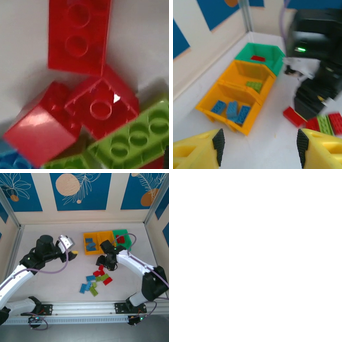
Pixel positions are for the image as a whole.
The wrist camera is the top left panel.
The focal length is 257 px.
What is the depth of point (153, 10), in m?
0.14
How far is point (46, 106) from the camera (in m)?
0.15
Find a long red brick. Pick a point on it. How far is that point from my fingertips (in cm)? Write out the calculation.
Where the fingertips would meet: pixel (77, 157), depth ≈ 9.4 cm
Long red brick: pixel (82, 10), depth ≈ 13.1 cm
Ahead = object depth − fingertip depth = 13.1 − 9.4 = 3.7 cm
Right of the fingertips ≈ 0.3 cm
Down from the fingertips ≈ -6.2 cm
Total distance = √(ahead² + right² + down²) = √(3.7² + 0.3² + (-6.2)²) = 7.2 cm
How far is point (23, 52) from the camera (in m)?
0.17
